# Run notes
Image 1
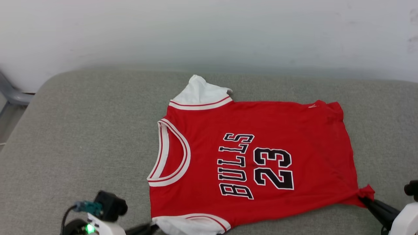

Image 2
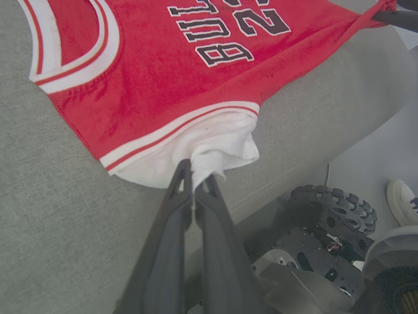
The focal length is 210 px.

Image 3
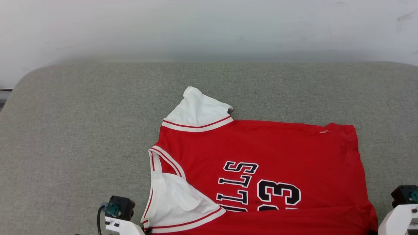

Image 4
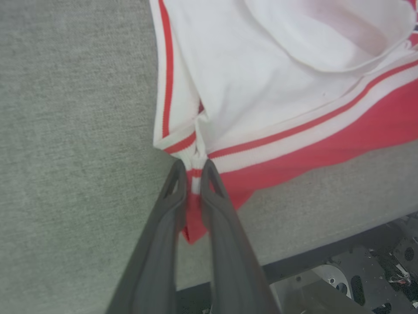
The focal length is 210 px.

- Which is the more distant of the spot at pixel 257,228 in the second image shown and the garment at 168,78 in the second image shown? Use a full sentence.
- Of the spot at pixel 257,228 in the second image shown and the garment at 168,78 in the second image shown, the one with the larger depth is the spot at pixel 257,228 in the second image shown.
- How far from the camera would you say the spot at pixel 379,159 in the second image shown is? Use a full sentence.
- From the look of it, the spot at pixel 379,159 in the second image shown is 98.1 cm from the camera.
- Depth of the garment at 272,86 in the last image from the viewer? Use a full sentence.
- Seen from the camera, the garment at 272,86 in the last image lies at a depth of 11.2 cm.
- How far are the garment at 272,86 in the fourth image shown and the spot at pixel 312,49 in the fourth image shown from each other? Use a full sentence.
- The Euclidean distance from the garment at 272,86 in the fourth image shown to the spot at pixel 312,49 in the fourth image shown measures 3.3 cm.
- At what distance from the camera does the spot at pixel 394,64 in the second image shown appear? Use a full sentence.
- Measured from the camera, the spot at pixel 394,64 in the second image shown is 40.9 cm away.
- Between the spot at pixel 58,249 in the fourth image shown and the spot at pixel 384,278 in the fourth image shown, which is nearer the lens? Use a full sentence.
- The nearer to the camera, of the spot at pixel 384,278 in the fourth image shown and the spot at pixel 58,249 in the fourth image shown, is the spot at pixel 58,249 in the fourth image shown.
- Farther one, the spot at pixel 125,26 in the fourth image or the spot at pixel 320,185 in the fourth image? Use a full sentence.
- When the spot at pixel 125,26 in the fourth image and the spot at pixel 320,185 in the fourth image are compared by camera distance, the farther is the spot at pixel 320,185 in the fourth image.
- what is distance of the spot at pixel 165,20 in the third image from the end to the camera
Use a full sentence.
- Measured from the camera, the spot at pixel 165,20 in the third image from the end is 22.9 cm away.
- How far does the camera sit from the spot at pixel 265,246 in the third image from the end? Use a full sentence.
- Along the camera's viewing axis, the spot at pixel 265,246 in the third image from the end is 47.3 cm out.
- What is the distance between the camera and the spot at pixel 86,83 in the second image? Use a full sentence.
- In camera coordinates, the spot at pixel 86,83 in the second image has a depth of 18.2 cm.
